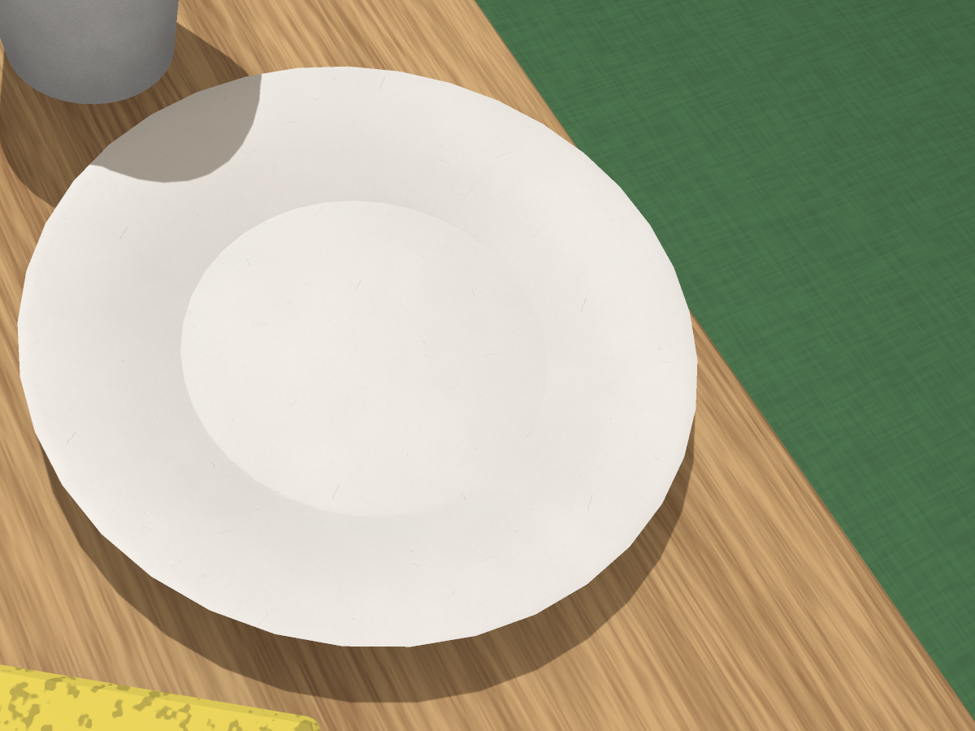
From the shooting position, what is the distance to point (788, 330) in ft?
4.368

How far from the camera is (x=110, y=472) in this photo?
279mm

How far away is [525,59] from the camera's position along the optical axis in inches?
57.70

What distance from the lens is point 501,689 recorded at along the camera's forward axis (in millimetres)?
287

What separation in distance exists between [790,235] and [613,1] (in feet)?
1.306

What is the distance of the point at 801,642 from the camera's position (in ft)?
1.011

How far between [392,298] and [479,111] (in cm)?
6.5

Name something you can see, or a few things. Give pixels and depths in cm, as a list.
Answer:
- plate [357, 356]: 32.1 cm

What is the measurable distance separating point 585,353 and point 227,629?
120 millimetres

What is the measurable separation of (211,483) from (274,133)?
10.8cm

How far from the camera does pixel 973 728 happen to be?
305 millimetres

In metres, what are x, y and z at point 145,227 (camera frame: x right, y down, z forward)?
(-0.091, -0.037, 0.320)

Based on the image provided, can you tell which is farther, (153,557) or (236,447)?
(236,447)

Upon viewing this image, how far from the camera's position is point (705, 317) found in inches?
51.92

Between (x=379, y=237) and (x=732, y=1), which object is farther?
(x=732, y=1)

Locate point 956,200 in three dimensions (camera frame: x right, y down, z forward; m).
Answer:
(0.579, -0.204, 1.484)

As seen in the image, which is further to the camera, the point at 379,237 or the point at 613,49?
the point at 613,49

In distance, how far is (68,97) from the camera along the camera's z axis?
34.9cm
